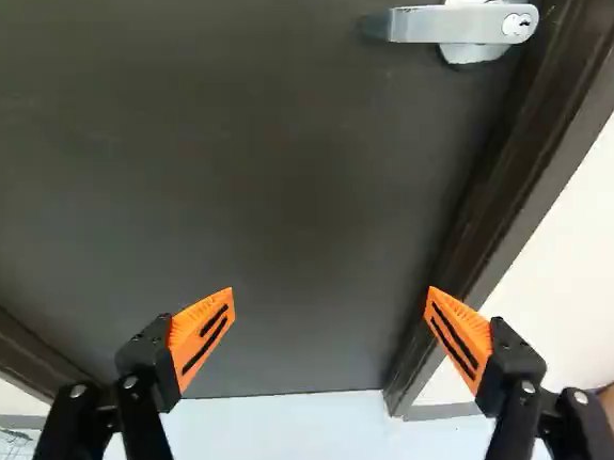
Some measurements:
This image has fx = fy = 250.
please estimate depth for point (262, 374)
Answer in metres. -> 0.78
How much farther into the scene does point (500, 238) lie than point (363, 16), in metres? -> 0.08
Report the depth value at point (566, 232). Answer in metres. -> 0.36
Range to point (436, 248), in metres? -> 0.45
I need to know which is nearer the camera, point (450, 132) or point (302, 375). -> point (450, 132)
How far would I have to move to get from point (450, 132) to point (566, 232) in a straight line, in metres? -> 0.25
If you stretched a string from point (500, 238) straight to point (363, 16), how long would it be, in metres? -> 0.32
